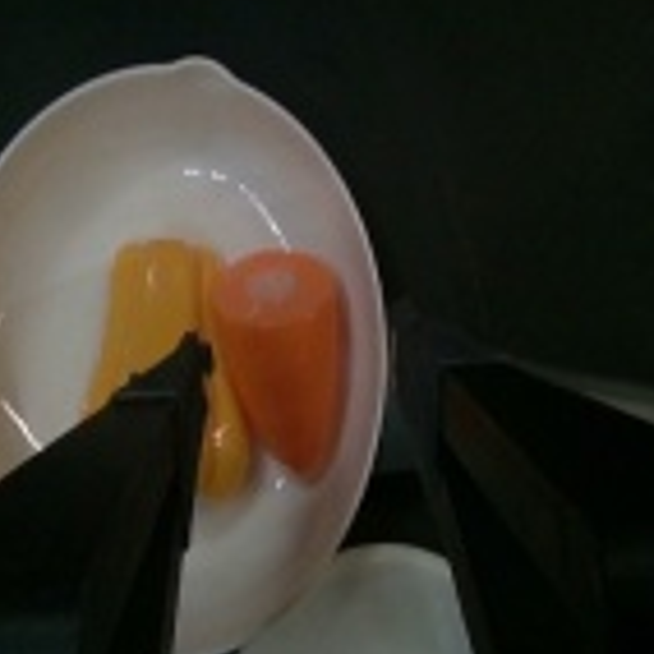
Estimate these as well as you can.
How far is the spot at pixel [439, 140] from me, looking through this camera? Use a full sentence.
The picture puts the spot at pixel [439, 140] at a depth of 24.0 cm.
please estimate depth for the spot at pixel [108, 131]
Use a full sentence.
The spot at pixel [108, 131] has a depth from the camera of 21.5 cm.
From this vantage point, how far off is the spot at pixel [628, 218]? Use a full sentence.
The depth of the spot at pixel [628, 218] is 24.4 cm.
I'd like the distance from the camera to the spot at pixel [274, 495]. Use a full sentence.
The picture puts the spot at pixel [274, 495] at a depth of 21.9 cm.
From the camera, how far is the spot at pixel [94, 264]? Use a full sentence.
In camera coordinates, the spot at pixel [94, 264] has a depth of 22.0 cm.
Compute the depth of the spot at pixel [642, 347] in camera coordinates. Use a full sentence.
From the lens, the spot at pixel [642, 347] is about 24.0 cm away.
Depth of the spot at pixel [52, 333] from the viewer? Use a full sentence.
The estimated depth of the spot at pixel [52, 333] from the camera is 21.6 cm.
